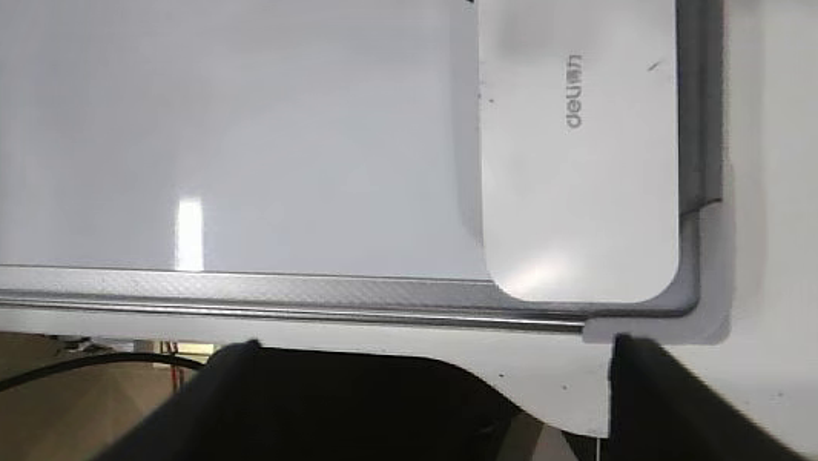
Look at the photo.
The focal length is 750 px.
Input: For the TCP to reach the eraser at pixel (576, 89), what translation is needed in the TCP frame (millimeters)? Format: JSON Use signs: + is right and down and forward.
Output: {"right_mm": 47, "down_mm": -16, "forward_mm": 132}
